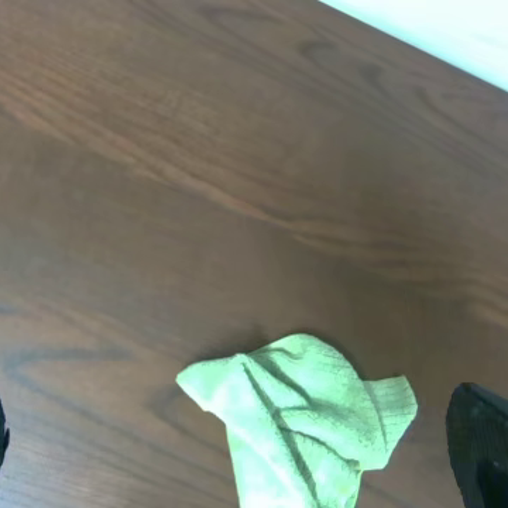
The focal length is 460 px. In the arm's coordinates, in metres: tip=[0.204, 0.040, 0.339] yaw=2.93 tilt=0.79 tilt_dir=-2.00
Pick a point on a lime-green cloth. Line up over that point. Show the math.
Lime-green cloth: pixel (318, 422)
Spot straight below the gripper: (138, 415)
Gap right in the image ≈ 0.155 m
Gap up in the image ≈ -0.004 m
Image right, in the arm's axes = (cos(yaw), sin(yaw)) = (cos(2.93), sin(2.93)) = (-0.978, 0.210)
Image up, in the arm's axes = (-sin(yaw), cos(yaw)) = (-0.210, -0.978)
Move = gap right × image right + gap up × image up = 0.155 × (-0.978, 0.210) + (-0.004) × (-0.210, -0.978) = (-0.151, 0.036) m
Target = tip + move = (0.204, 0.040) + (-0.151, 0.036) = (0.053, 0.076) m
Distance to move = √((-0.151)² + 0.036²) = 0.155 m
Lined up before moving (within 0.02 m)? 0.155 ≥ 0.02, so no
